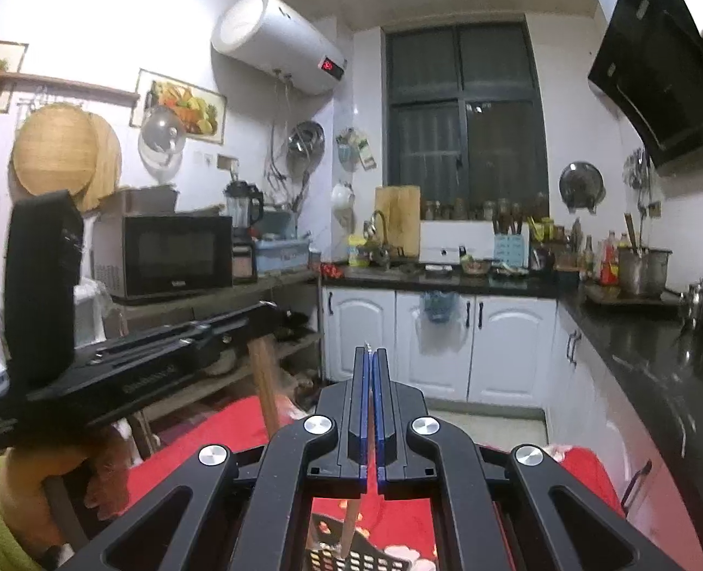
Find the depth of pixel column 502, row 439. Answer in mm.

1378 mm

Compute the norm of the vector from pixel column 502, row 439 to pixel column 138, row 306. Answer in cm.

162.7 cm

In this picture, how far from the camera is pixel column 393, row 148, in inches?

91.4 in

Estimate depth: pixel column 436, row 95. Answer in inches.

83.0 in

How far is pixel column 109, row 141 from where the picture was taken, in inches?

38.6 in

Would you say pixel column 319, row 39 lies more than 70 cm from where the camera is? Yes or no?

yes

